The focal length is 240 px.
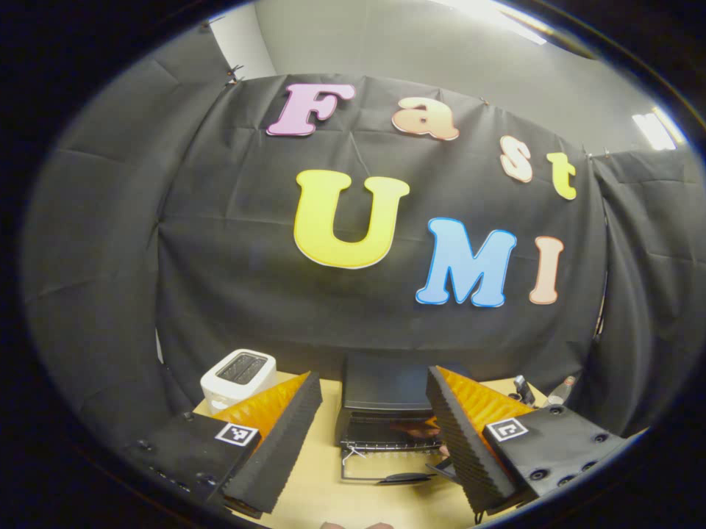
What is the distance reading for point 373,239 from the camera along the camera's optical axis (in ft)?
2.33

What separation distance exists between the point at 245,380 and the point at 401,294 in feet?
1.75

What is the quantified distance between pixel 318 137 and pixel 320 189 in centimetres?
23.2

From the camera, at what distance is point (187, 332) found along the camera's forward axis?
0.71 m

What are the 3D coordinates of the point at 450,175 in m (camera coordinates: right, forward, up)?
(0.331, 0.708, 0.354)

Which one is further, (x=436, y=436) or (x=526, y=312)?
(x=526, y=312)

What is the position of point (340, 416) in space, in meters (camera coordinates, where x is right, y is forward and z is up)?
(-0.033, 0.393, -0.360)

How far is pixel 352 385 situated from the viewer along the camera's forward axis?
47.0 cm

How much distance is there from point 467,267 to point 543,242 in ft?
1.33

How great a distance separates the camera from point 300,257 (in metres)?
0.71

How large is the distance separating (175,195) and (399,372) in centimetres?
101.3

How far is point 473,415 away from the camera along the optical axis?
74 mm

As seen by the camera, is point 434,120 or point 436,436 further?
point 434,120

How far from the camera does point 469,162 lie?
0.70 m

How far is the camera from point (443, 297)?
729mm

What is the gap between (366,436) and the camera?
43.9 cm

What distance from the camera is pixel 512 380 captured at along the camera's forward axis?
28.28 inches

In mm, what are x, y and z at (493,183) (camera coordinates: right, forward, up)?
(513, 711, 348)

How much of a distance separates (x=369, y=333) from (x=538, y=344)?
0.79 metres

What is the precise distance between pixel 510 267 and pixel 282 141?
97.0 centimetres

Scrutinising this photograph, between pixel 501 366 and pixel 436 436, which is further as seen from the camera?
pixel 501 366
